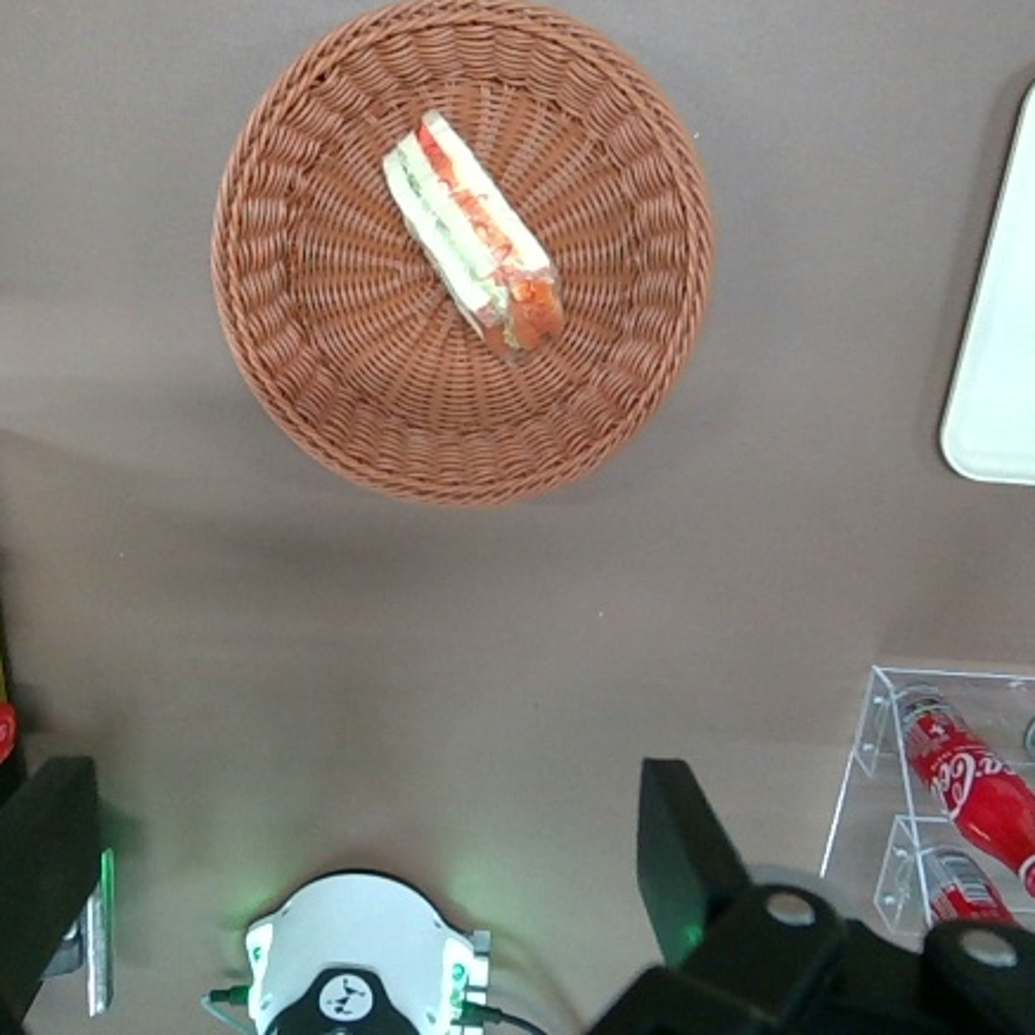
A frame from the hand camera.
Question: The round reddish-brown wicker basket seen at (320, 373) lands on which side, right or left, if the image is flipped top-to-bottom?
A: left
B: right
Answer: A

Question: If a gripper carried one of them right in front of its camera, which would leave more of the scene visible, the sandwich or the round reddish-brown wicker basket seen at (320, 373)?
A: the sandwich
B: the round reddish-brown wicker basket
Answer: A

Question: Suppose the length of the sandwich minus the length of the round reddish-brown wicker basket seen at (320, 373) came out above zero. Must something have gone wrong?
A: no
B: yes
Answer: B

